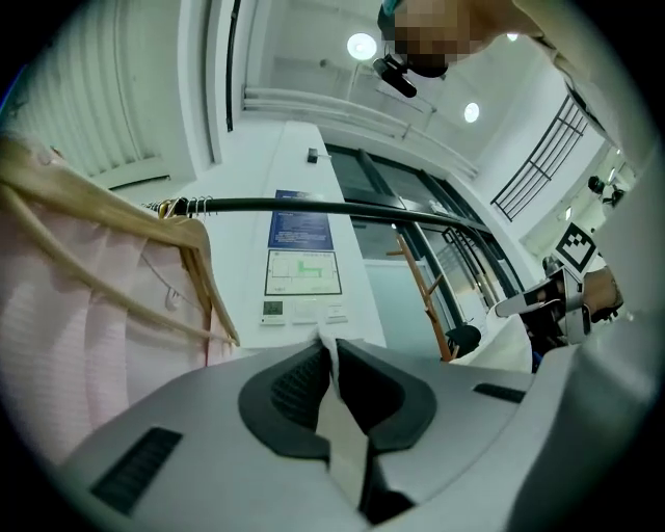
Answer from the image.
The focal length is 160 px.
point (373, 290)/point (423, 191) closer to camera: point (373, 290)
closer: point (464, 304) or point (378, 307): point (378, 307)
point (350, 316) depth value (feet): 1.9
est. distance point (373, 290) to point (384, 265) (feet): 0.9
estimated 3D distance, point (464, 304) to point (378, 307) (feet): 3.3
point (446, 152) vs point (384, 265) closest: point (384, 265)
